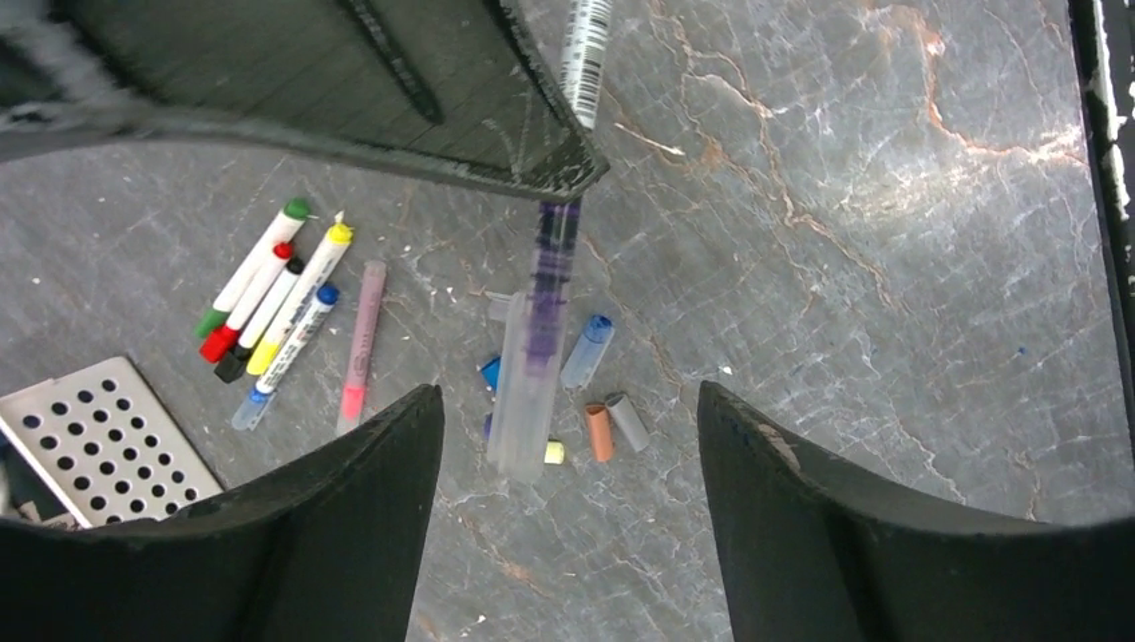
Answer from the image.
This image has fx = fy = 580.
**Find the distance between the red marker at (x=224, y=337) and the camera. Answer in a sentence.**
The red marker at (x=224, y=337) has a depth from the camera of 35.1 centimeters.

